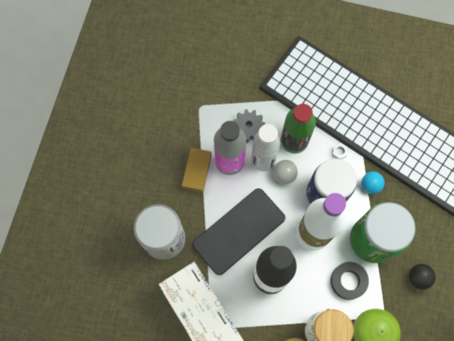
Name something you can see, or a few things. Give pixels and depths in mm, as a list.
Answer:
- bottle (298, 128): 993 mm

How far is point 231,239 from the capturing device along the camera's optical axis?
104.4cm

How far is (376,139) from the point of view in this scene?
1087 mm

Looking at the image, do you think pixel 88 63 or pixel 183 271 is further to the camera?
pixel 88 63

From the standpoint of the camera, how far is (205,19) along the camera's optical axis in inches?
46.26

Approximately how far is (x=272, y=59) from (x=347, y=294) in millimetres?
455

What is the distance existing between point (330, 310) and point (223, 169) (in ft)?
0.999

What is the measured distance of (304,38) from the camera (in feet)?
3.813

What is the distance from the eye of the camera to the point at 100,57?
1.153 meters

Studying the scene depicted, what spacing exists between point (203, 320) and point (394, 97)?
52.8 cm

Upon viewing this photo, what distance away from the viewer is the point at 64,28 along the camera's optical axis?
2.150 m

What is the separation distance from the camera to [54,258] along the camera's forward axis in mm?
1047

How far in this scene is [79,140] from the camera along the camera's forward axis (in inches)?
43.57

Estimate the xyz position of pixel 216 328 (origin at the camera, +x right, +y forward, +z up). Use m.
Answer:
(-0.016, 0.949, -0.247)

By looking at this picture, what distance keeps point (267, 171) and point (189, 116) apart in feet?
0.577

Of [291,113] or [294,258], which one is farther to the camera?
[291,113]

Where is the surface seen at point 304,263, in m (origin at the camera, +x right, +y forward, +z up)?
(0.133, 1.040, -0.159)

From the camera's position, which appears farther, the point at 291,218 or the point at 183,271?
the point at 291,218
